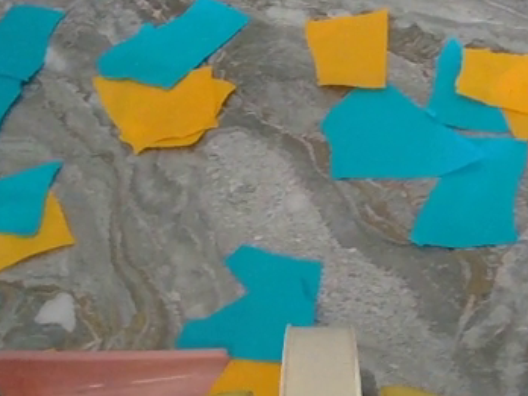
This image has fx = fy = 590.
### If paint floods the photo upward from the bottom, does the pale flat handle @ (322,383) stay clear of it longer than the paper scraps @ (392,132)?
no

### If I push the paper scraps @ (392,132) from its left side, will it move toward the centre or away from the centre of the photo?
away from the centre

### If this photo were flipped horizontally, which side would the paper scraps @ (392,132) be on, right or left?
left

